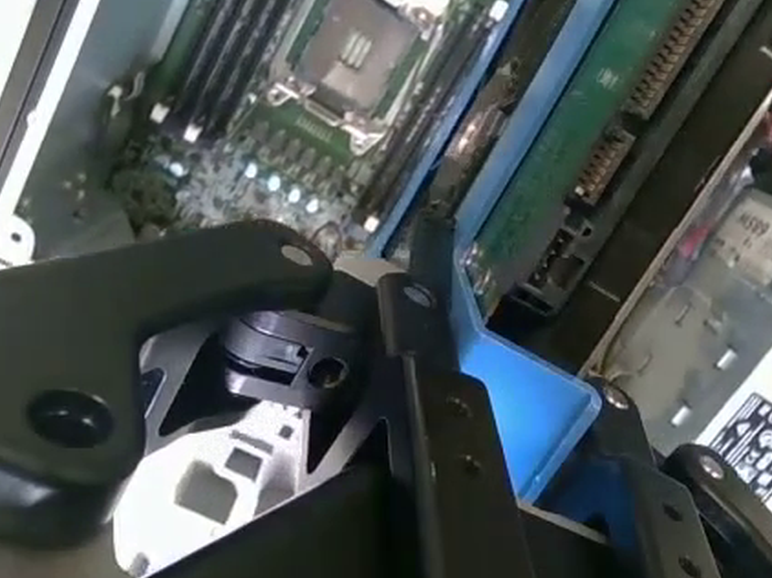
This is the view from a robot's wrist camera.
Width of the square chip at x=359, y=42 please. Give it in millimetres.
About 51 millimetres.
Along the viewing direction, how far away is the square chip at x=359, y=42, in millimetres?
The depth is 426 millimetres.
